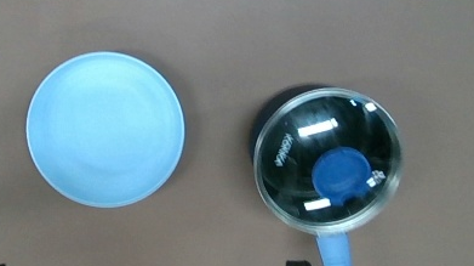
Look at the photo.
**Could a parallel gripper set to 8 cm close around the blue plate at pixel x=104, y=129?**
no

